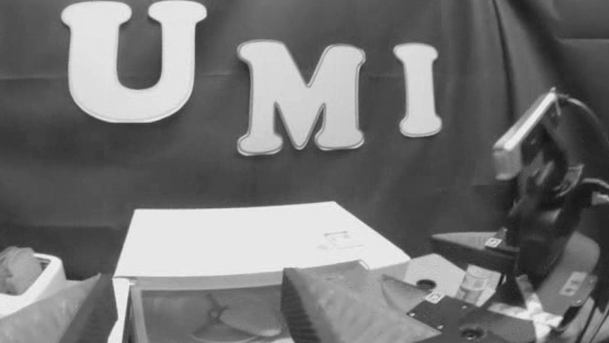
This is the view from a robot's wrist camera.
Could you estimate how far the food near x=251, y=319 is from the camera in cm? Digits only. 61.0
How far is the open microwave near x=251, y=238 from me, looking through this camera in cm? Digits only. 56.2
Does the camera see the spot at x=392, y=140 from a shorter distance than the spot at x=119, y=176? nope
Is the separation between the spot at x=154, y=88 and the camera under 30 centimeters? nope
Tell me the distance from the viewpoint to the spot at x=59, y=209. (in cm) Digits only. 64.0
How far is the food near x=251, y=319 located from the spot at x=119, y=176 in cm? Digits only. 45.3
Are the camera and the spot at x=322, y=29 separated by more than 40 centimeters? yep
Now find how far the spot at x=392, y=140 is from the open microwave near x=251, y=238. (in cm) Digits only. 61.0
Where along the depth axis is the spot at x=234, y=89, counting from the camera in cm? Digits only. 79.9
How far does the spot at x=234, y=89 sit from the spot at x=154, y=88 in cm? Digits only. 19.2
